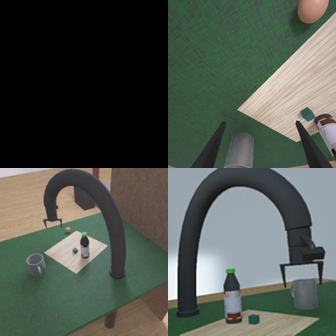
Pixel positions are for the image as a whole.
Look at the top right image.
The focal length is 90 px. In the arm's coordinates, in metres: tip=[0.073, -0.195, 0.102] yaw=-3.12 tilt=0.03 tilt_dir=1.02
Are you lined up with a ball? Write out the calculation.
Ball: pixel (311, 10)
Where the gripper would land: (261, 79)
Gap right in the image ≈ 0.068 m
Gap up in the image ≈ 0.125 m
Image right, in the arm's axes = (cos(yaw), sin(yaw)) = (cos(-3.12), sin(-3.12)) = (-1.000, -0.022)
Image up, in the arm's axes = (-sin(yaw), cos(yaw)) = (0.022, -1.000)
Move = gap right × image right + gap up × image up = 0.068 × (-1.000, -0.022) + 0.125 × (0.022, -1.000) = (-0.065, -0.126) m
Goal = tip + move = (0.073, -0.195) + (-0.065, -0.126) = (0.008, -0.321) m
Distance to move = √((-0.065)² + (-0.126)²) = 0.142 m
Lined up (within 0.02 m)? 0.142 ≥ 0.02, so no
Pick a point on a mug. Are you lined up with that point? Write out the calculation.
Mug: pixel (240, 154)
Where the gripper would land: (261, 79)
Gap right in the image ≈ -0.067 m
Gap up in the image ≈ -0.231 m
Image right, in the arm's axes = (cos(yaw), sin(yaw)) = (cos(-3.12), sin(-3.12)) = (-1.000, -0.022)
Image up, in the arm's axes = (-sin(yaw), cos(yaw)) = (0.022, -1.000)
Move = gap right × image right + gap up × image up = -0.067 × (-1.000, -0.022) + (-0.231) × (0.022, -1.000) = (0.062, 0.232) m
Goal = tip + move = (0.073, -0.195) + (0.062, 0.232) = (0.135, 0.037) m
Distance to move = √(0.062² + 0.232²) = 0.240 m
Lined up (within 0.02 m)? 0.240 ≥ 0.02, so no
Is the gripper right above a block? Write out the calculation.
Block: pixel (307, 114)
Where the gripper would land: (261, 79)
Gap right in the image ≈ 0.132 m
Gap up in the image ≈ -0.099 m
Image right, in the arm's axes = (cos(yaw), sin(yaw)) = (cos(-3.12), sin(-3.12)) = (-1.000, -0.022)
Image up, in the arm's axes = (-sin(yaw), cos(yaw)) = (0.022, -1.000)
Move = gap right × image right + gap up × image up = 0.132 × (-1.000, -0.022) + (-0.099) × (0.022, -1.000) = (-0.134, 0.096) m
Goal = tip + move = (0.073, -0.195) + (-0.134, 0.096) = (-0.061, -0.099) m
Distance to move = √((-0.134)² + 0.096²) = 0.165 m
Lined up (within 0.02 m)? 0.165 ≥ 0.02, so no
